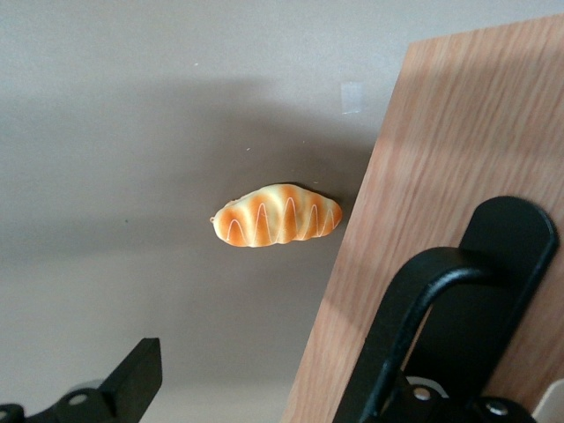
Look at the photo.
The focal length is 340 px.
Prompt: Tell me how far into the scene the surface at 62,330 sits, measured from the camera. Answer in cm.
Response: 34.8

Prompt: Find the distance between the surface at 492,50 and the camera. Answer in cm.
Response: 12.4

Prompt: Tell me how far into the scene the surface at 382,116 sits, measured from the camera. Answer in cm.
Response: 36.4

Prompt: Give the 3D distance separating the surface at 392,178 and the surface at 207,136. Answer in cm.
Response: 21.0

Prompt: If I'm looking through this camera, how far away is the surface at 545,166 in cm?
Response: 10.3

